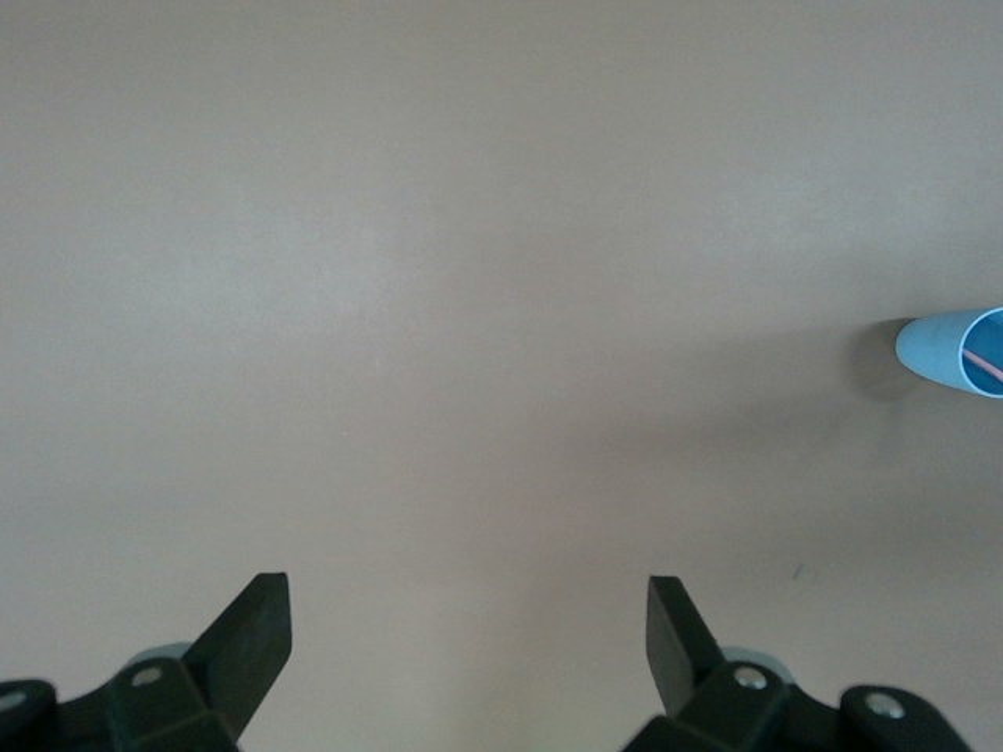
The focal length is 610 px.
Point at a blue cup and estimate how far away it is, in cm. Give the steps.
Pixel: (952, 348)
Edges: (949, 312), (949, 386)
Apparent size = 386 - 312 = 74 px
Real size: about 6.7 cm
Distance from the camera = focal length * real size / apparent size = 610 * 6.7 / 74 = 55.2 cm
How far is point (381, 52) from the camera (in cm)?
57.3
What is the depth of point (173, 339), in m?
0.60
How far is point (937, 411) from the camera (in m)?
0.62
